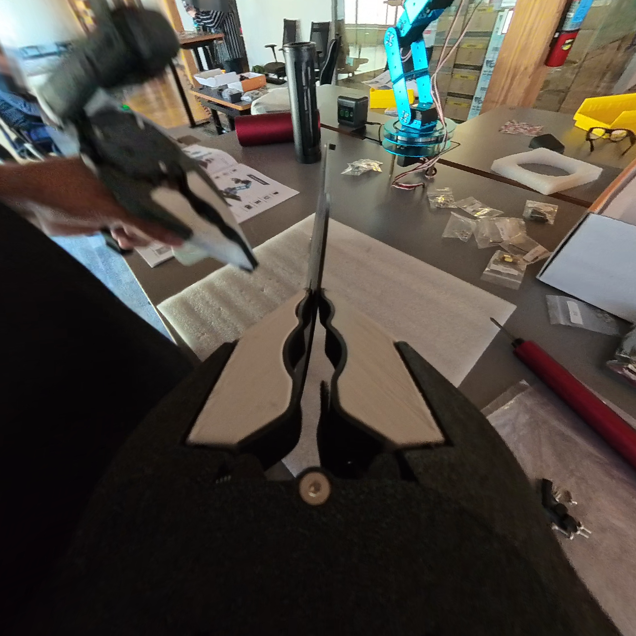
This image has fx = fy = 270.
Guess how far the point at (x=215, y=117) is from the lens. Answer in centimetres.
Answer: Around 328.9 cm
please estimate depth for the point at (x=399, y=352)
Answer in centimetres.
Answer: Around 9.0 cm
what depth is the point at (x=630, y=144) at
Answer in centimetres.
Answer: Around 110.0 cm
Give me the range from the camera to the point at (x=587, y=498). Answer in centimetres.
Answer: Around 18.6 cm
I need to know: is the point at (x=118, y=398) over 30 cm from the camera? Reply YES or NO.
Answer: NO
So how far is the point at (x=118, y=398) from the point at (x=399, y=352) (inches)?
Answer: Around 7.7 in
